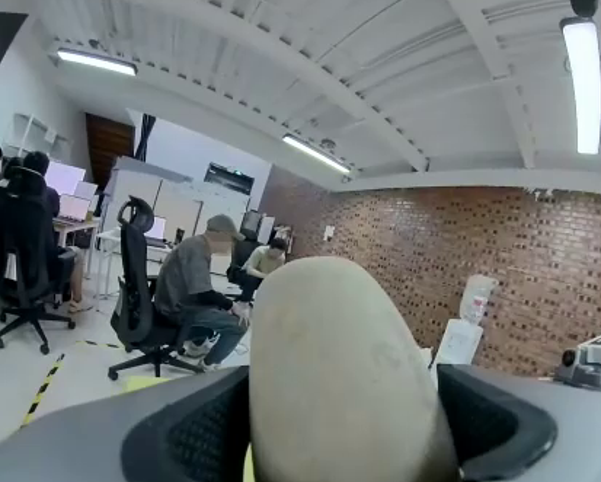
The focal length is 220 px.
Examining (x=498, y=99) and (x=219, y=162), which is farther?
(x=219, y=162)

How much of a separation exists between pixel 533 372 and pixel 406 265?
1.988 m

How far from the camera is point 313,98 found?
260.0 centimetres

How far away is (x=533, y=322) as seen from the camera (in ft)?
4.134

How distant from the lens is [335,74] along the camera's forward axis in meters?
2.047

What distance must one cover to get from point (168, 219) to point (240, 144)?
2.044 metres

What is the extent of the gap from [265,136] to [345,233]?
230.1 cm

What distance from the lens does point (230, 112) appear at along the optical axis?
3.229 meters

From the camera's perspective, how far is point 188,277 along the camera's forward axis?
1283mm

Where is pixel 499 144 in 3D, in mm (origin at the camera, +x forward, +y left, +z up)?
(1819, -2224, 1204)

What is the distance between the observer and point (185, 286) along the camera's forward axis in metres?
1.285

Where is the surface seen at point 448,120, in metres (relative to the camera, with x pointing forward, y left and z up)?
(1.949, -1.570, 1.402)

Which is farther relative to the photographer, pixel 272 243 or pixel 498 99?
pixel 272 243

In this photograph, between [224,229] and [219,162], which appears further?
[219,162]

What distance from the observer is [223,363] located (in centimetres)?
167.2

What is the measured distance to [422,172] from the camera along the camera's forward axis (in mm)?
2894

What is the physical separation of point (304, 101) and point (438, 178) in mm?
2094
